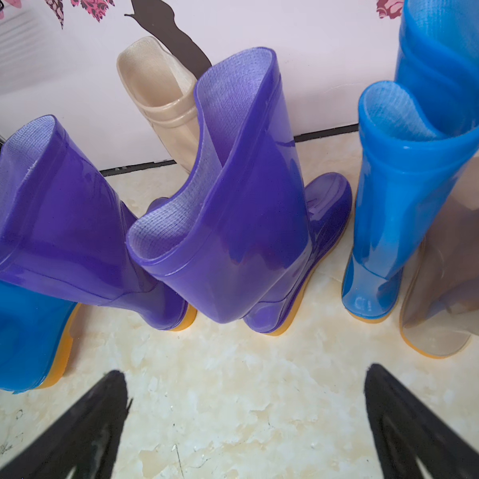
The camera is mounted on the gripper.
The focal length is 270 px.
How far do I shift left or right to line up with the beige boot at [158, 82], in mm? Left 94 mm.
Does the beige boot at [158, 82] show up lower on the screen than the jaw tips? No.
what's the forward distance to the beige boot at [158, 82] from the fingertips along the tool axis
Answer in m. 0.254 m.
